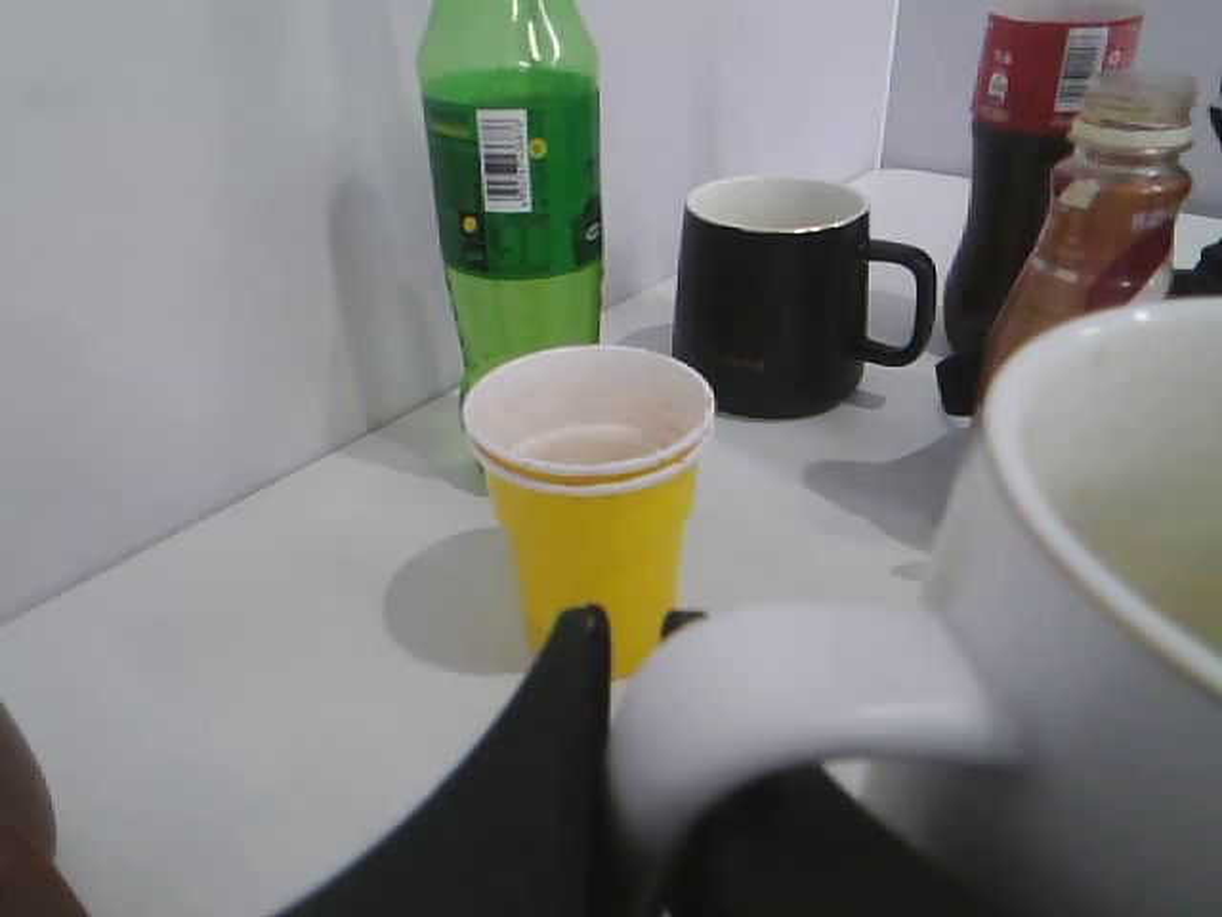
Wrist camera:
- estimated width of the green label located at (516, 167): 57 mm.
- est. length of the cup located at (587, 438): 96 mm.
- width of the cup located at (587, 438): 57 mm.
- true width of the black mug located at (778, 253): 109 mm.
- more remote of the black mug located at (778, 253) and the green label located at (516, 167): The black mug.
